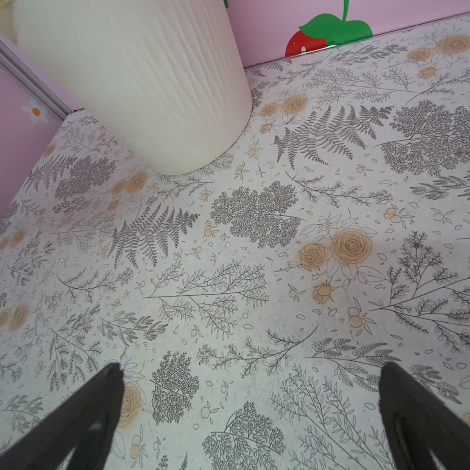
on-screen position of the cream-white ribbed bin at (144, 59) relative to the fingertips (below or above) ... above
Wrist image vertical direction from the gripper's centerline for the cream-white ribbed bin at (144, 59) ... up
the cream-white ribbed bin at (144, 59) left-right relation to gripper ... left
